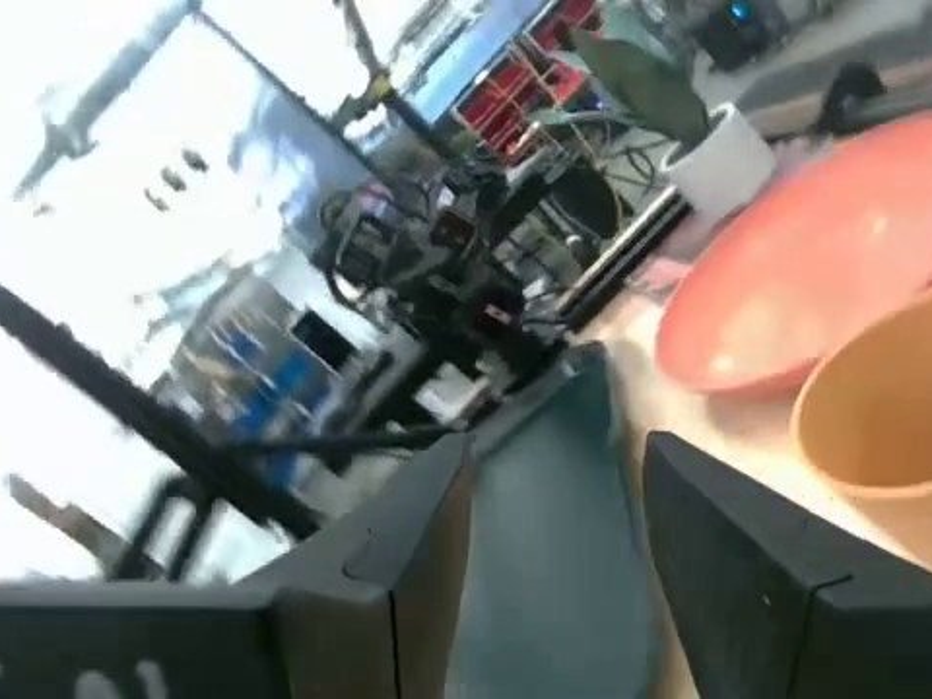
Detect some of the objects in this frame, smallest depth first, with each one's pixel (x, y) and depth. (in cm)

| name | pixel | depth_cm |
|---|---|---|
| green potted plant | [717, 160] | 63.8 |
| white plant pot | [734, 162] | 63.8 |

